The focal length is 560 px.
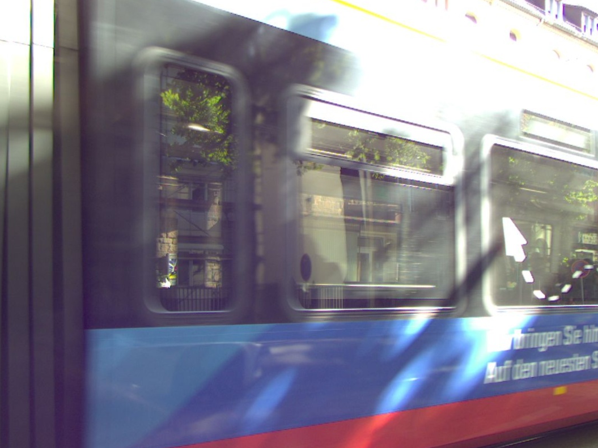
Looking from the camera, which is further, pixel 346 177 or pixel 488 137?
pixel 488 137

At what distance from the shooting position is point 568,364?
16.0 ft

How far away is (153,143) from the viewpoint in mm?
2798

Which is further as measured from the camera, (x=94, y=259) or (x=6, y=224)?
(x=94, y=259)

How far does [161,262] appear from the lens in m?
2.75

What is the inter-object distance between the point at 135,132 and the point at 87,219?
47 cm

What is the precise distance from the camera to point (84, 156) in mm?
2575

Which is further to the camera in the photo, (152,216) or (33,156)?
(152,216)

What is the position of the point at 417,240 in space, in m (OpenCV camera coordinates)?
(1.57, 0.23, 7.70)

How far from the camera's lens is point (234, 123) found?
117 inches

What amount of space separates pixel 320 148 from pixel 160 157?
36.0 inches

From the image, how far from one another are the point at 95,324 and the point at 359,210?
1.67 metres

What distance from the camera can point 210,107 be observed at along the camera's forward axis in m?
2.80

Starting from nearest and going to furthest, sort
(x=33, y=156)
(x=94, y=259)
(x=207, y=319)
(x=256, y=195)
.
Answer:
(x=33, y=156)
(x=94, y=259)
(x=207, y=319)
(x=256, y=195)

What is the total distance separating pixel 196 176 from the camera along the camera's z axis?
2901 millimetres

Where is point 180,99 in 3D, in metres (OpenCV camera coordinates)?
(-0.61, -0.60, 2.85)

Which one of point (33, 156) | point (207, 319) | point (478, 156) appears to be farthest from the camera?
point (478, 156)

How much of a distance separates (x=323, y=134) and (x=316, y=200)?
1.26 feet

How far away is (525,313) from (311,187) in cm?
222

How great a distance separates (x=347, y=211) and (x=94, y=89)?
4.94 feet

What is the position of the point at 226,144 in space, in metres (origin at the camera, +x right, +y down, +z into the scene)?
(-0.39, -0.40, 2.96)

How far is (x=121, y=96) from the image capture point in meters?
2.65

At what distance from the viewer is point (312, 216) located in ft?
10.4
